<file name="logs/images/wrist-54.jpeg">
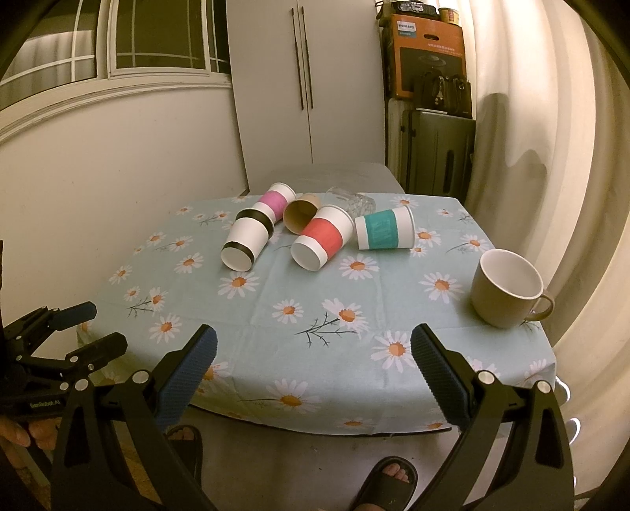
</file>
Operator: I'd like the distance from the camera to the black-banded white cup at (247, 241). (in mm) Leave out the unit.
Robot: 361
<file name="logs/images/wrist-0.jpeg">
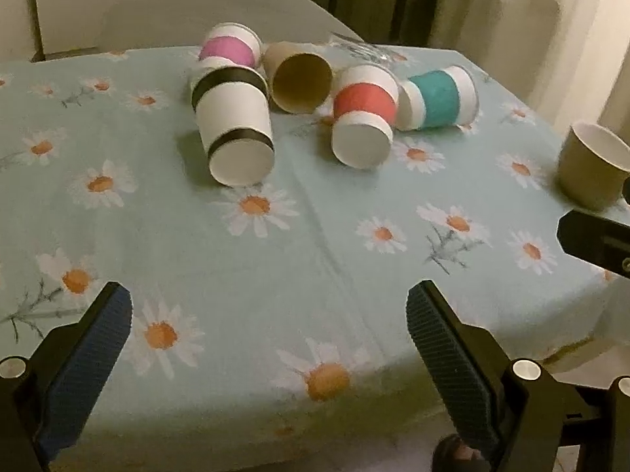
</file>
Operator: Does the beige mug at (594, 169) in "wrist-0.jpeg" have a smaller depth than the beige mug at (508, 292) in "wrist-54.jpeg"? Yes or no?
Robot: no
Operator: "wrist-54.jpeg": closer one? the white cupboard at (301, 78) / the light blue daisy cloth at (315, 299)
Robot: light blue daisy cloth
